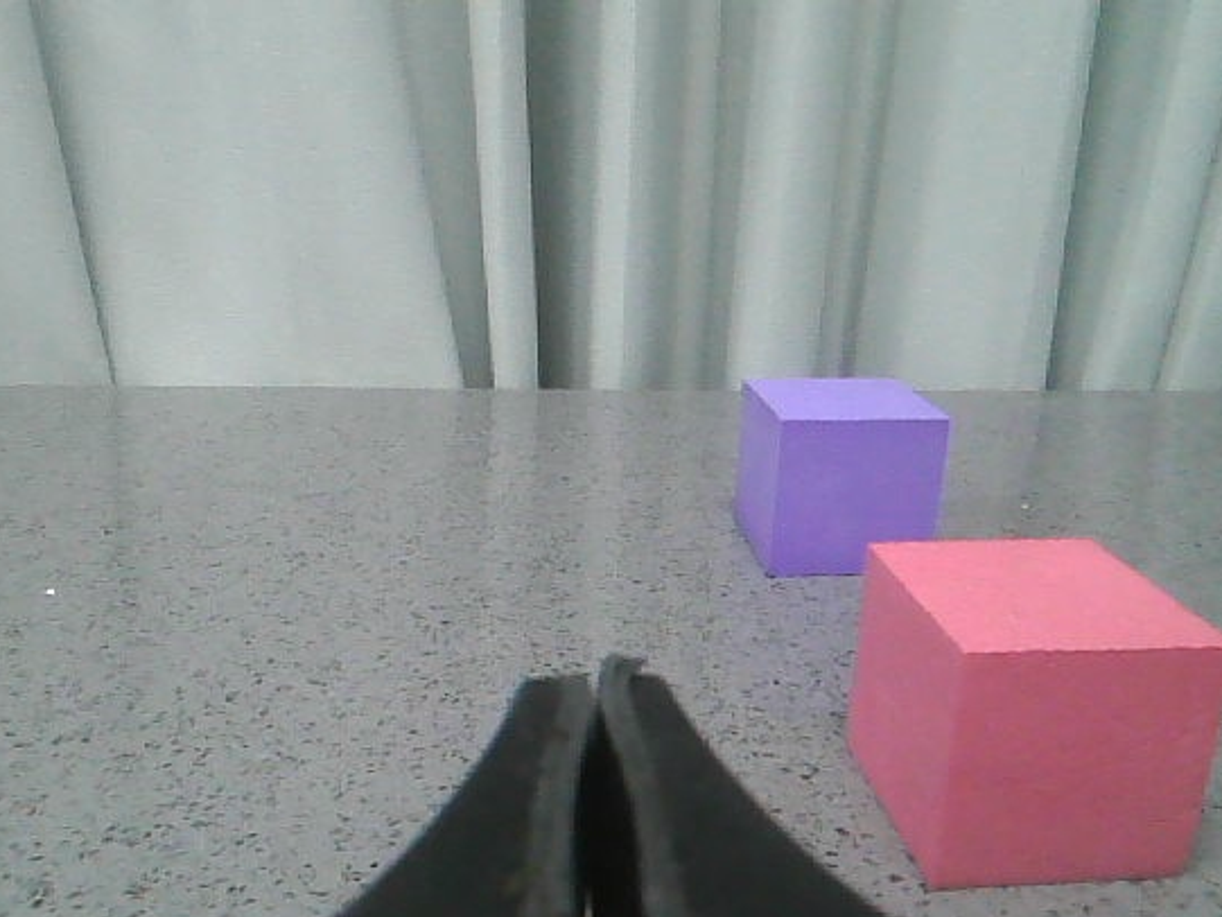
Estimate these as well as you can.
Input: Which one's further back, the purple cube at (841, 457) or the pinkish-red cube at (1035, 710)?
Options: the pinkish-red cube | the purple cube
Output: the purple cube
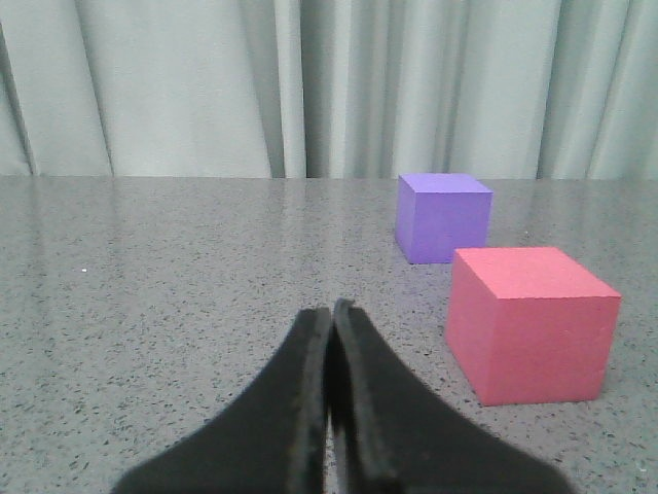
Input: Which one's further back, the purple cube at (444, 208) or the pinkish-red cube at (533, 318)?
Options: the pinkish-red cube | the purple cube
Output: the purple cube
